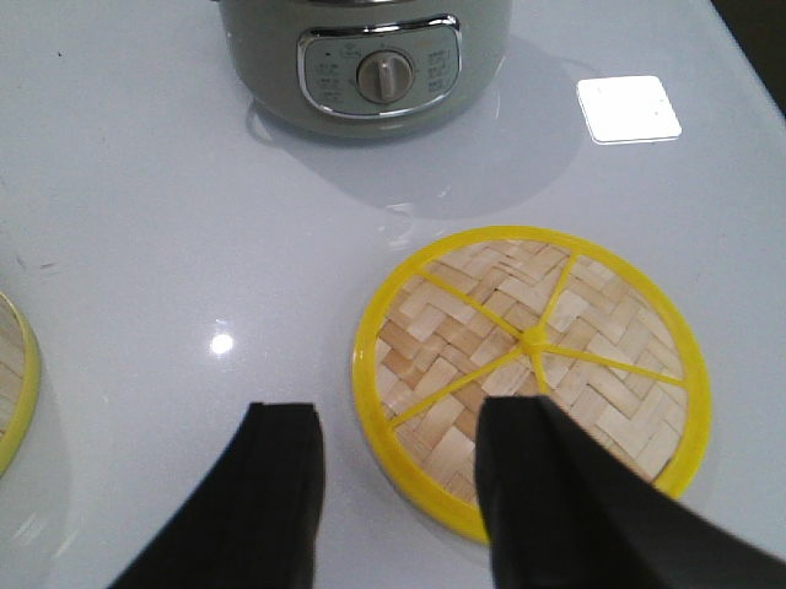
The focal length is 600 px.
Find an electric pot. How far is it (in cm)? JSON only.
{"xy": [369, 60], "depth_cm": 42.9}
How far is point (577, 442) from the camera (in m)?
0.094
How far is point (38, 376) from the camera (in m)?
0.407
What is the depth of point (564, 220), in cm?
47.5
